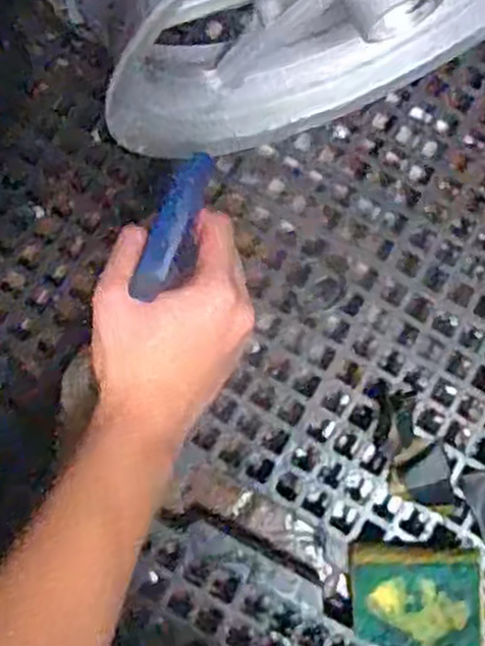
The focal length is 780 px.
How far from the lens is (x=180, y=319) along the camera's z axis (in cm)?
43.5

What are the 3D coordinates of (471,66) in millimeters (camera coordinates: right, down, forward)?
(203, -227, 651)

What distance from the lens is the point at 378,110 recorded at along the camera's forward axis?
2.161 feet

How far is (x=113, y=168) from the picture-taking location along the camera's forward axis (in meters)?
0.68

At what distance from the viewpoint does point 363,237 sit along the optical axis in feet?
2.16

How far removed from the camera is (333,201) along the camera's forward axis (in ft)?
2.19

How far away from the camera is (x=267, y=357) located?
26.02 inches

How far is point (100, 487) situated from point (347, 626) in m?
0.31

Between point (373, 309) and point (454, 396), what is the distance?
3.78 inches

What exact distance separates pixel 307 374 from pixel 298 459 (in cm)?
6.7

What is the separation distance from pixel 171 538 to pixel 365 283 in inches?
9.97

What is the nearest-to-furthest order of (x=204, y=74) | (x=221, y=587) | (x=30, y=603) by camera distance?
(x=30, y=603) < (x=204, y=74) < (x=221, y=587)

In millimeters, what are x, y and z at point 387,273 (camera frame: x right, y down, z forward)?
(123, -43, 655)

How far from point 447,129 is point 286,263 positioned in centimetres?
18.4

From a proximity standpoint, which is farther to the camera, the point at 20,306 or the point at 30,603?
the point at 20,306

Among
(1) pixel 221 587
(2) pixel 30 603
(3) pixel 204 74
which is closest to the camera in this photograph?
(2) pixel 30 603

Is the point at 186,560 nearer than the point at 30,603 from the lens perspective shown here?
No

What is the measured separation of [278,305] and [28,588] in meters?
0.33

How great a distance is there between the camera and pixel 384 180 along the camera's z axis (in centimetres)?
66.1

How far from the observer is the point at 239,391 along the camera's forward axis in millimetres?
660

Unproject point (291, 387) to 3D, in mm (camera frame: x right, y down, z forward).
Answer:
(42, 49, 658)

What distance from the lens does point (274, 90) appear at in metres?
0.61
